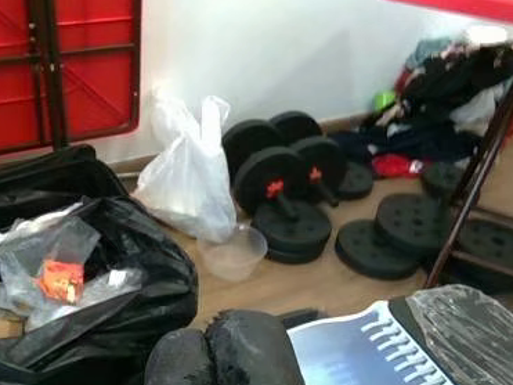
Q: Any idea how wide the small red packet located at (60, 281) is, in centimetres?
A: about 7.6 cm
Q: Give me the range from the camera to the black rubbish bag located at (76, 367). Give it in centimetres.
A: about 83.2 cm
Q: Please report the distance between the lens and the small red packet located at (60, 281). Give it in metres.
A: about 1.007 m
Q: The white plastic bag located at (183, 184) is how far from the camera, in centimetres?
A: about 138.3 cm
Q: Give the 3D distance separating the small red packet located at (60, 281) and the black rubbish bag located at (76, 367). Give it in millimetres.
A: about 219 mm
